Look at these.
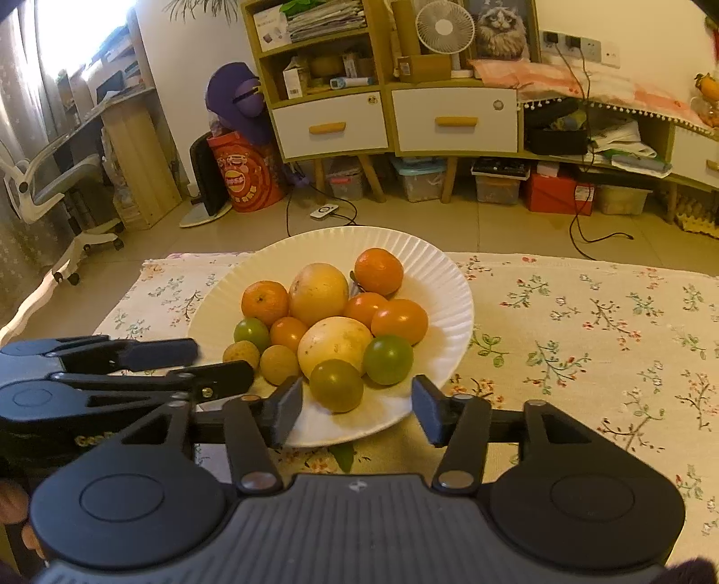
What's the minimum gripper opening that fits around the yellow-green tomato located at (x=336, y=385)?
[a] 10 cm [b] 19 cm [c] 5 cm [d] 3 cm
d
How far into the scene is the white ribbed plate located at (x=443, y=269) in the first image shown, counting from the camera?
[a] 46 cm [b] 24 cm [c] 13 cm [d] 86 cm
b
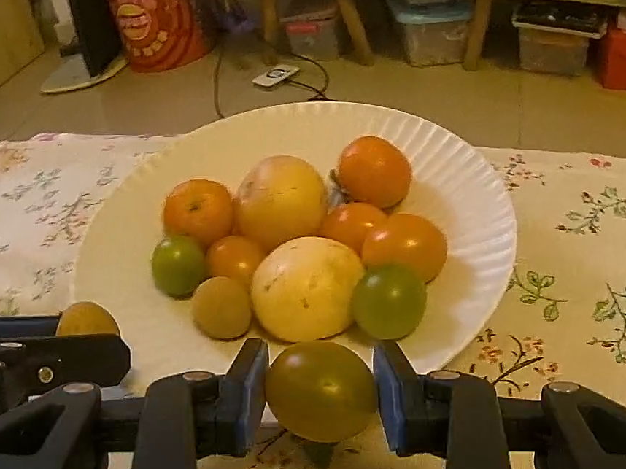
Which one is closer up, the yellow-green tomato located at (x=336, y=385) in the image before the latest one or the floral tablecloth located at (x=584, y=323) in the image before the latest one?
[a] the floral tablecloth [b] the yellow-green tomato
b
